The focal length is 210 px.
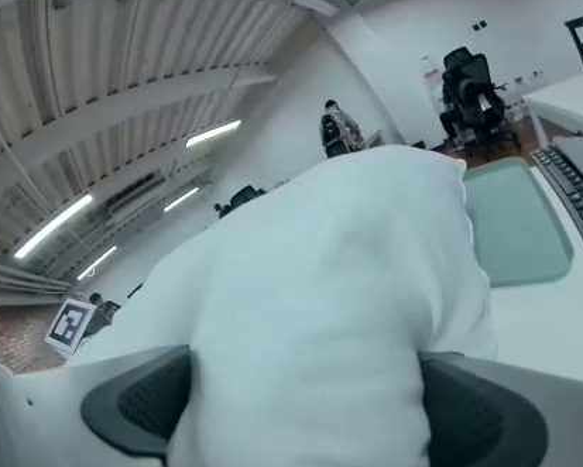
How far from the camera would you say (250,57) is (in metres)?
3.04

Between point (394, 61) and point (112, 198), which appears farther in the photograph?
point (112, 198)

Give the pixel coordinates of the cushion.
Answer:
(323, 273)

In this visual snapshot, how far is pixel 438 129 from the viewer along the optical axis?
278.1cm

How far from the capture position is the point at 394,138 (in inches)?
134.51

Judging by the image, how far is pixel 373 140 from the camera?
10.354 ft

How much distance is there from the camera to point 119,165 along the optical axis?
10.274 ft

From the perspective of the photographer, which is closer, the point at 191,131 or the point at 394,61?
the point at 394,61

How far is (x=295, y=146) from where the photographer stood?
458.1 centimetres

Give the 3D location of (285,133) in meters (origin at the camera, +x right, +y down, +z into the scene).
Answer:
(-0.128, -2.212, 4.490)

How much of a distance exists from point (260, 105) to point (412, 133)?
10.424ft

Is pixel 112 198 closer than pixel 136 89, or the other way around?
pixel 136 89

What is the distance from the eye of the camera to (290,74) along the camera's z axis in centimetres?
358.8

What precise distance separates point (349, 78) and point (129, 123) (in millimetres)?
3534

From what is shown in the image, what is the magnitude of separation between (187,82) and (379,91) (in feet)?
9.26

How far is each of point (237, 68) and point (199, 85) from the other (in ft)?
3.08

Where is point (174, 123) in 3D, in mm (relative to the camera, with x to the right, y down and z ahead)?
(-2144, -2045, 3440)

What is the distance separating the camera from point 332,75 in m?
3.27
